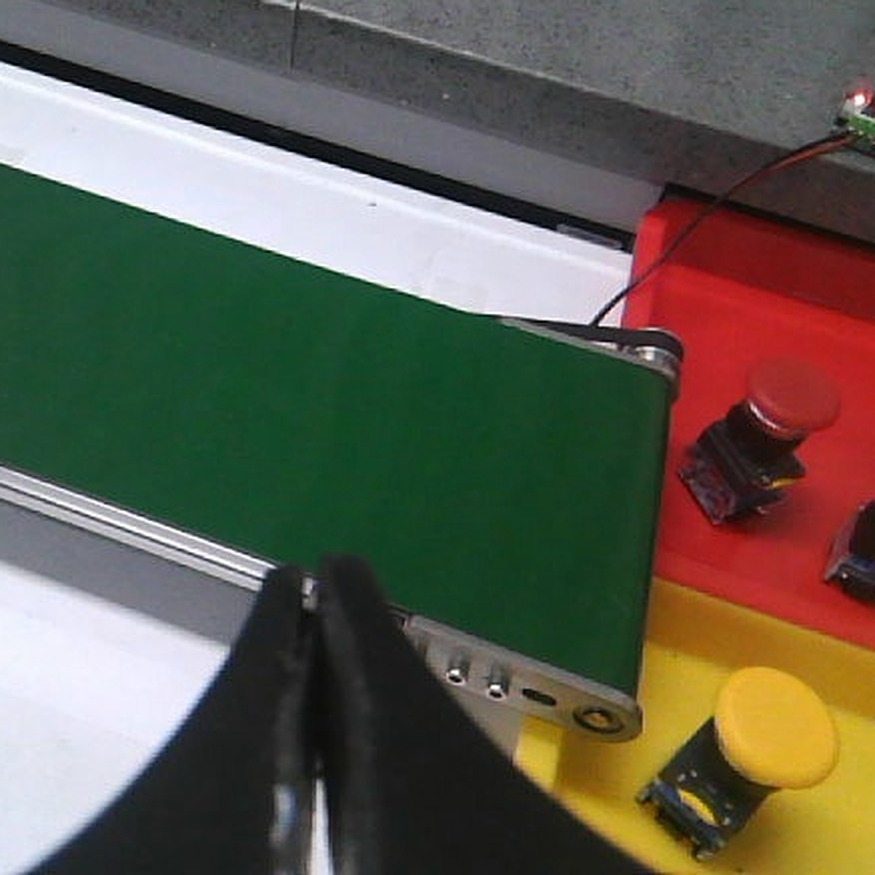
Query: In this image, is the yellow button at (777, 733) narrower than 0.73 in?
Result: no
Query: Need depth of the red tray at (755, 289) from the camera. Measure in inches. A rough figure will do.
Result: Relative to the camera, the red tray at (755, 289) sits at a depth of 22 in.
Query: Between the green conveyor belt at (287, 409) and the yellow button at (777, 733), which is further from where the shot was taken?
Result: When the yellow button at (777, 733) and the green conveyor belt at (287, 409) are compared by camera distance, the farther is the green conveyor belt.
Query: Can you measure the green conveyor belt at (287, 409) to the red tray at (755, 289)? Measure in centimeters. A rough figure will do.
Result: From the green conveyor belt at (287, 409) to the red tray at (755, 289) it is 32 cm.
